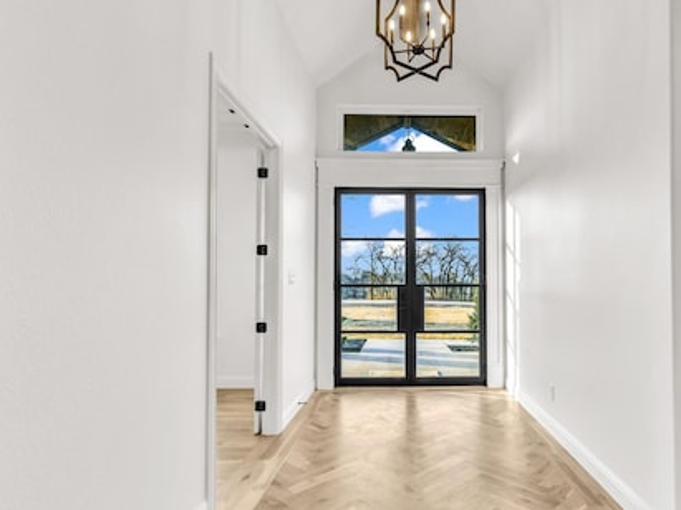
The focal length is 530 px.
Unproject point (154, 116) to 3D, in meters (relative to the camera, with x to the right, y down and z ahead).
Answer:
(-0.67, -0.51, 2.08)

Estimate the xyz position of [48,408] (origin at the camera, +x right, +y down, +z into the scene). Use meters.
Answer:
(-0.74, 0.40, 1.47)

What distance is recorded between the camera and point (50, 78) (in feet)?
4.92

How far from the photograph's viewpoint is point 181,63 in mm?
2321

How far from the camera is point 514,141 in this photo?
512 centimetres

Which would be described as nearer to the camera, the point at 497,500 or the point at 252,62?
the point at 497,500

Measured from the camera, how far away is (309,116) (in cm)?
537

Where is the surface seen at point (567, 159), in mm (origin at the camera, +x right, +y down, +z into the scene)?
(1551, -651, 3475)

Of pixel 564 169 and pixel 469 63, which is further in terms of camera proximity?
pixel 469 63

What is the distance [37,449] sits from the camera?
142 centimetres

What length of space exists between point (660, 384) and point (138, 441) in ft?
6.79

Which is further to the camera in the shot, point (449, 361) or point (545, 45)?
point (449, 361)

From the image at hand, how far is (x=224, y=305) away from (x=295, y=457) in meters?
2.90

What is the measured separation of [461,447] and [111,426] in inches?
95.4

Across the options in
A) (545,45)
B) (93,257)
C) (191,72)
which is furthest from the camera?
(545,45)

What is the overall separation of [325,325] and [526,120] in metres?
2.86

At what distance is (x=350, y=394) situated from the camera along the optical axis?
533 cm

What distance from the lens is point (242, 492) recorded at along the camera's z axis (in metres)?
2.87

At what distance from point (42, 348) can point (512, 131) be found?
4722mm

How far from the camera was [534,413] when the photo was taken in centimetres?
425

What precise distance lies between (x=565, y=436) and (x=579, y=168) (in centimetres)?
179

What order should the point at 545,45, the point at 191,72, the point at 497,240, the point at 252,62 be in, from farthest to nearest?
1. the point at 497,240
2. the point at 545,45
3. the point at 252,62
4. the point at 191,72

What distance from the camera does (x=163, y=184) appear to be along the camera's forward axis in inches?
84.7
